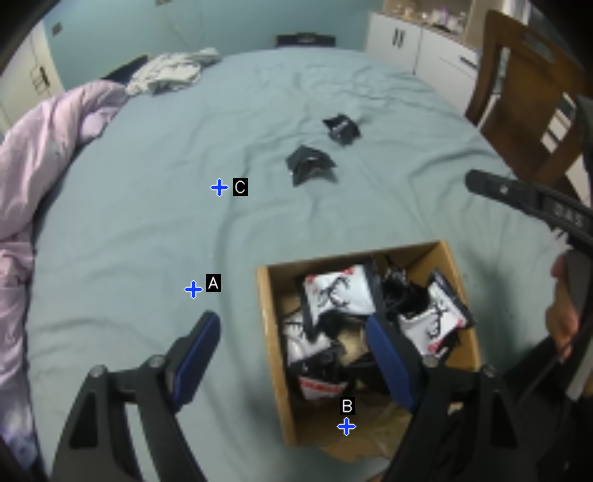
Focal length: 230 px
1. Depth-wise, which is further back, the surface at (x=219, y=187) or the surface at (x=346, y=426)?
the surface at (x=219, y=187)
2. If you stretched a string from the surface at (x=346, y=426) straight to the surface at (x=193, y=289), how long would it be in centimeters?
about 20.4 cm
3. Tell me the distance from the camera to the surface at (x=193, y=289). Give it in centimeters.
about 23.5 cm
